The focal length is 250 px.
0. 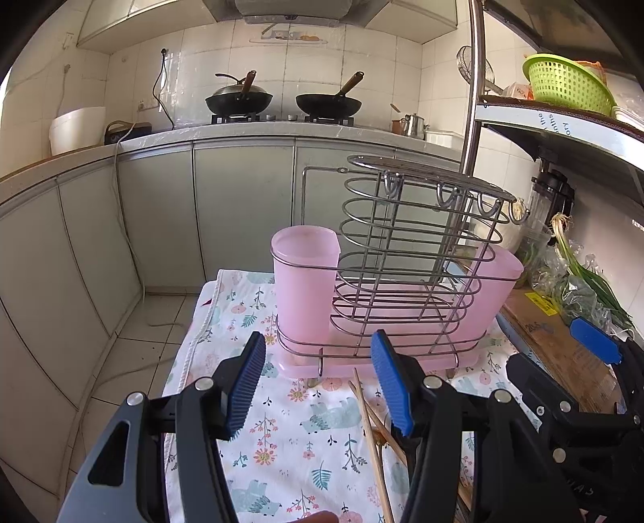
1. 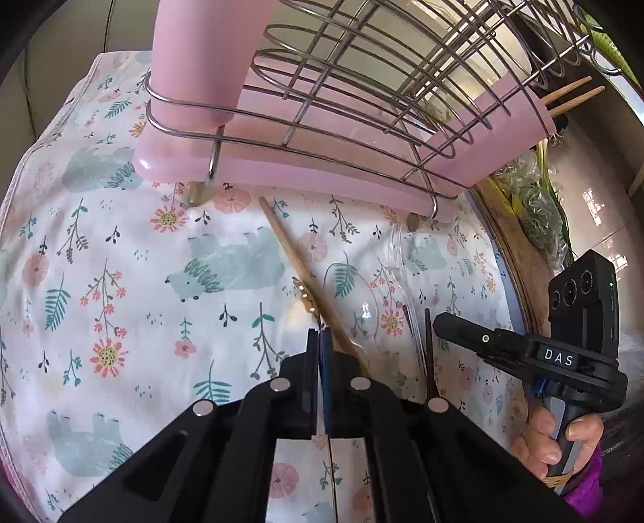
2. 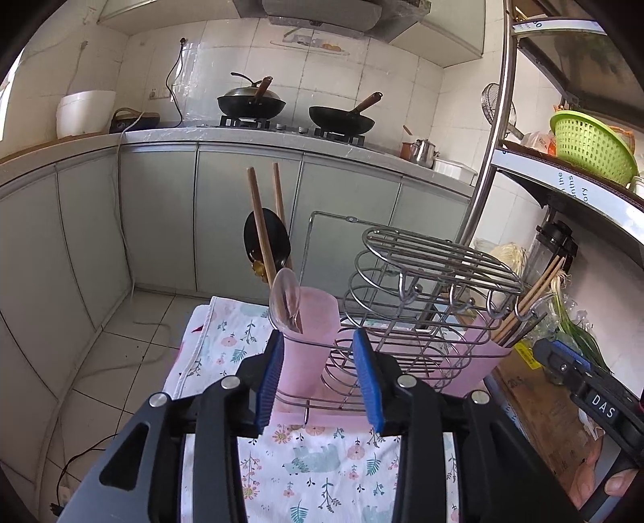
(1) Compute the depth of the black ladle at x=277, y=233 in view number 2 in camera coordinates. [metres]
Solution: It's about 0.181 metres away.
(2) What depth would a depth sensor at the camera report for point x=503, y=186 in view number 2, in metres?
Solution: Approximately 0.761 metres.
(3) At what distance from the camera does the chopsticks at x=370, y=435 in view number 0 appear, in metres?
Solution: The camera is 0.211 metres from the chopsticks at x=370, y=435 in view number 0.
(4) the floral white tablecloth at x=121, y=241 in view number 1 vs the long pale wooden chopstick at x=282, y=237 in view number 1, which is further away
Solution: It would be the long pale wooden chopstick.
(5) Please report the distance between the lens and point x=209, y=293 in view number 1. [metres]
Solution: About 0.120 metres from the camera.
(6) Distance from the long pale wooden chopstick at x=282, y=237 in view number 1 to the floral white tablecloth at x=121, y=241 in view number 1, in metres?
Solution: It's about 0.098 metres.
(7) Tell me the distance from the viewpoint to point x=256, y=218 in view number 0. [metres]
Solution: Maybe 0.953 metres.
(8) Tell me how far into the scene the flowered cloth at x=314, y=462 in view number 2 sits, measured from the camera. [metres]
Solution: It's 0.226 metres away.
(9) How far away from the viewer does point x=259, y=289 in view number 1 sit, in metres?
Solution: The camera is 0.133 metres from point x=259, y=289 in view number 1.
